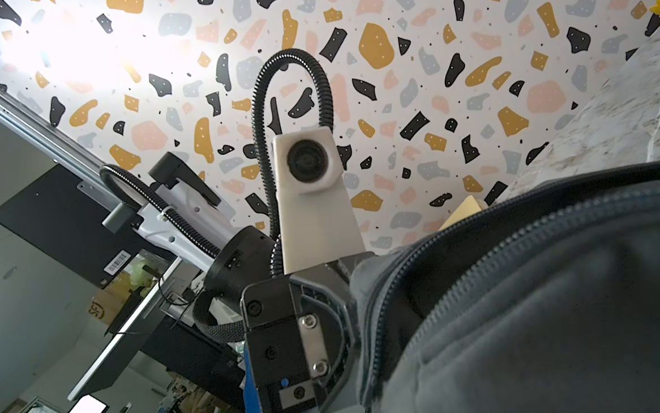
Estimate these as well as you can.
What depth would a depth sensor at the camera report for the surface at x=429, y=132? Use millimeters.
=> Around 656 mm.
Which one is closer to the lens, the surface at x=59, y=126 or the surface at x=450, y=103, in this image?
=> The surface at x=450, y=103.
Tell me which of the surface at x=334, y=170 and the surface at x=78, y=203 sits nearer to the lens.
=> The surface at x=334, y=170.
